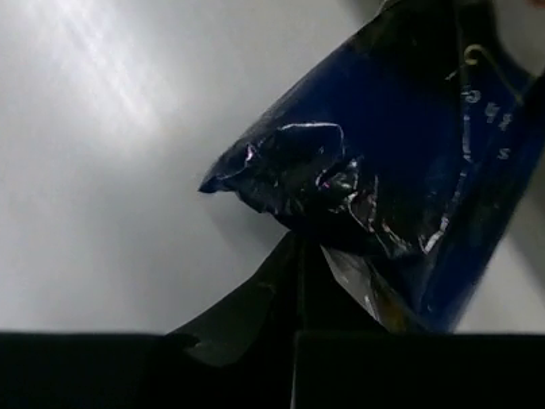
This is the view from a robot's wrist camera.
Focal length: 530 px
Is the spot at pixel [250, 119] out past 37 cm from the camera? (Y/N)
N
How far is the spot at pixel [308, 311] from where the picture was taken, in centimetres? Roughly is fine.
Looks like 9 cm.
Does the spot at pixel [335, 61] lie beyond 6 cm of the camera? (Y/N)
Y
Tell me how far it is between the spot at pixel [66, 203] and the spot at pixel [525, 173]. (in centimetres) Roughly is fine.
About 12 cm apart.
What's the depth to the spot at pixel [525, 173], in centimetres? Roughly is fine.
12 cm, roughly.
please estimate depth for the spot at pixel [66, 203]
(in centimetres) Roughly is fine.
15 cm, roughly.
Say whether the spot at pixel [74, 263] is located less than 20 cm from the camera that shot this. (Y/N)
Y
